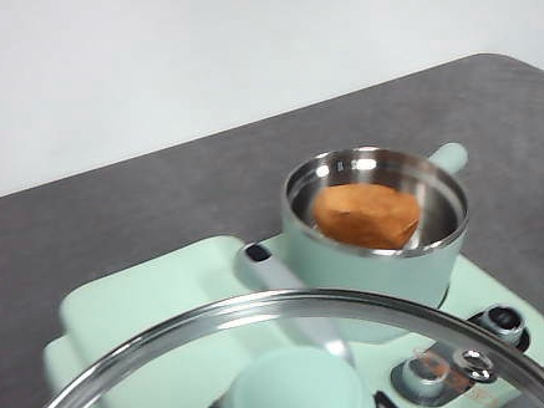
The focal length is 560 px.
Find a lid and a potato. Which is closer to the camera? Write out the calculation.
Lid: at (117, 383), depth ≈ 16.7 cm
Potato: at (365, 215), depth ≈ 48.2 cm
Comparison: 16.7 < 48.2
Closer to the camera: lid
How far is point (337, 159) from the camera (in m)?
0.522
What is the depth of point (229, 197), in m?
0.714
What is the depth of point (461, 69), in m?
1.027
